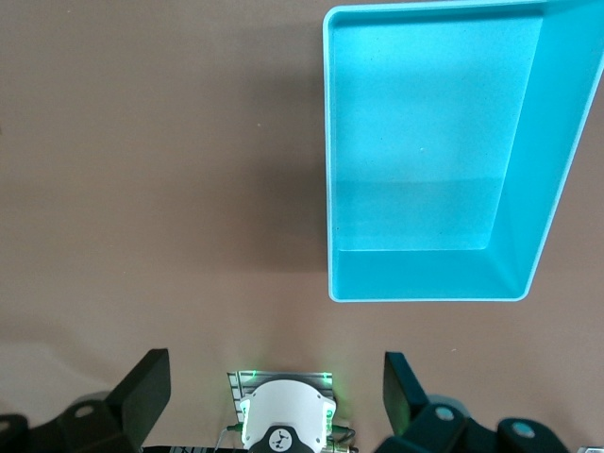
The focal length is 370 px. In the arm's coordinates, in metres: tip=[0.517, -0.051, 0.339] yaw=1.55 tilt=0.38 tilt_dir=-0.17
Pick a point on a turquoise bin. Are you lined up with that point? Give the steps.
Turquoise bin: pixel (425, 291)
Going straight down, the gripper lands at: (307, 148)
Offset right in the picture ≈ 0.149 m
Offset up in the picture ≈ -0.157 m
Picture right, in the arm's axes = (cos(yaw), sin(yaw)) = (cos(1.55), sin(1.55)) = (0.021, 1.000)
Picture up, in the arm's axes = (-sin(yaw), cos(yaw)) = (-1.000, 0.021)
Move = offset right × picture right + offset up × picture up = 0.149 × (0.021, 1.000) + (-0.157) × (-1.000, 0.021) = (0.160, 0.146) m
New position = tip + move = (0.517, -0.051) + (0.160, 0.146) = (0.677, 0.095) m
Length of the move = √(0.160² + 0.146²) = 0.217 m
Lined up (within 0.02 m)? 0.217 ≥ 0.02, so no
